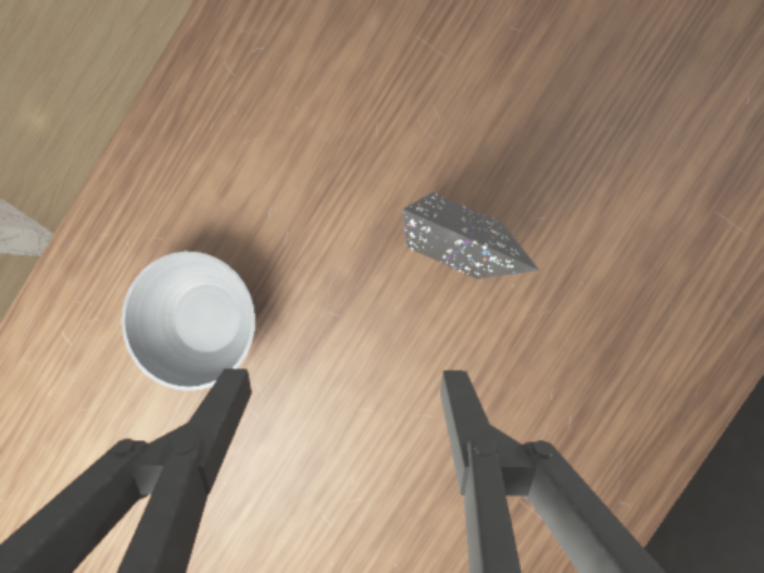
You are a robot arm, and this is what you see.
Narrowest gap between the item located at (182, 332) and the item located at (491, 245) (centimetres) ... 15.0cm
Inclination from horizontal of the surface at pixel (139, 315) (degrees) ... 60 deg
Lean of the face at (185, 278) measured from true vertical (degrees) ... 47 deg
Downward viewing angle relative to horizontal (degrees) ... 86 deg
